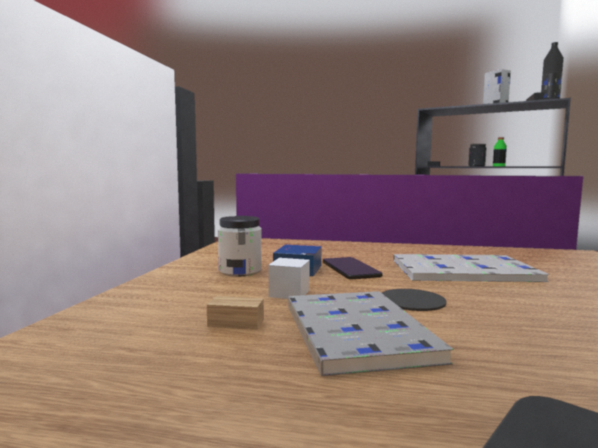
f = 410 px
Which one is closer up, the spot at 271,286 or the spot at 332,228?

The spot at 271,286

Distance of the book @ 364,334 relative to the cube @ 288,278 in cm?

Roughly 18.5 centimeters

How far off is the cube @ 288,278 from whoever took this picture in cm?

Roughly 58.9 centimeters

